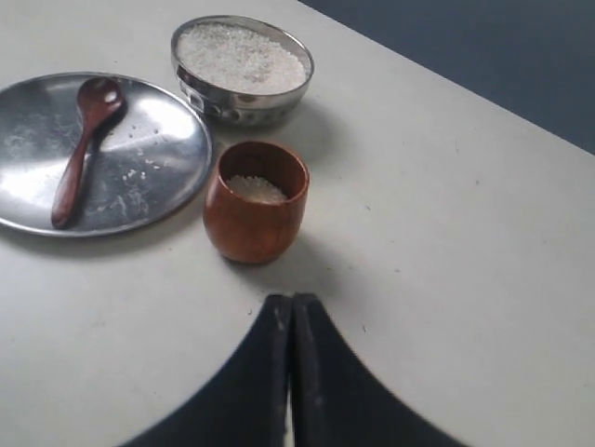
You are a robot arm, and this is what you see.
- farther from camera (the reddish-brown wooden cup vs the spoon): the spoon
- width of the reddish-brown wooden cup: 7.0 centimeters
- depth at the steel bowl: 41.5 centimeters
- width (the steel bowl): 13.0 centimeters
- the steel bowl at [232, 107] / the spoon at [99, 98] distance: 12.9 centimeters
